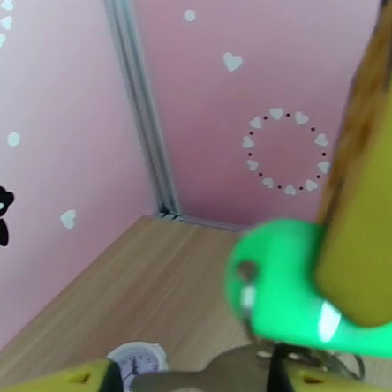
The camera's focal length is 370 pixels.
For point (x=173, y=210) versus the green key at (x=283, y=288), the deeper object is point (x=173, y=210).
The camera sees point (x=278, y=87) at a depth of 0.607 m.
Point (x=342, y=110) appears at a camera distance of 0.564 m.
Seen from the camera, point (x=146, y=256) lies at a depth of 0.689 m.
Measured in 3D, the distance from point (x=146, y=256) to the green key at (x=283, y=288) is 0.643 m.
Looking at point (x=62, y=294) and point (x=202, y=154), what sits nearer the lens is point (x=62, y=294).
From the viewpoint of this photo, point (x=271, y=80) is 0.607 m away.
